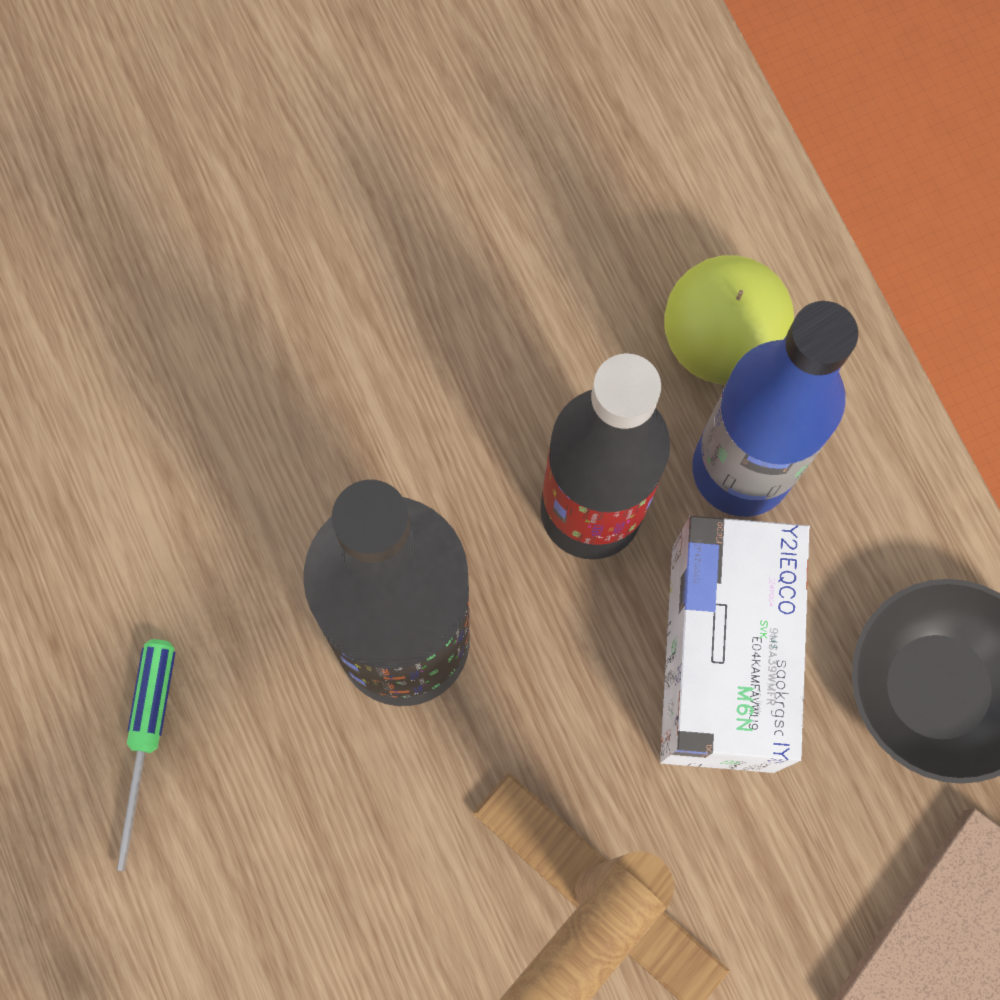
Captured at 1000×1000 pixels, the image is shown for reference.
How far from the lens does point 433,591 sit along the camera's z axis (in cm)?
71.0

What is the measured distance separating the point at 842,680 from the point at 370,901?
29.4 cm

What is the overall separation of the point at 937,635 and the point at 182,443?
17.82 inches

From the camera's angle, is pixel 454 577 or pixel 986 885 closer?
pixel 454 577

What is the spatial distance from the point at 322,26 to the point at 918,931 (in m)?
0.65

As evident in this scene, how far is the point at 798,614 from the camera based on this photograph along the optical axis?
33.28 inches

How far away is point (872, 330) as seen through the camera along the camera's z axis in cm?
97.1

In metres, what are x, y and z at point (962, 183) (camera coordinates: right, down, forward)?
(0.569, -0.389, 1.974)

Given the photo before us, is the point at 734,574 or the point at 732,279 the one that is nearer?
the point at 734,574

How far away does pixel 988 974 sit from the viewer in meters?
0.86

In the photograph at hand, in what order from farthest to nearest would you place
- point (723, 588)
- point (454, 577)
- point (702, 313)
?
point (702, 313) > point (723, 588) > point (454, 577)

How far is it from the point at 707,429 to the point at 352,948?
1.131 ft

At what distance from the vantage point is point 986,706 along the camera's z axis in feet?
2.99

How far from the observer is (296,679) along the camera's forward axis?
914 mm

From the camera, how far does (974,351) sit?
75.62 inches

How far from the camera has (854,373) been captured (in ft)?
3.16

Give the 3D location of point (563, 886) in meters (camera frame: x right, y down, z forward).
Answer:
(0.035, 0.211, 0.876)
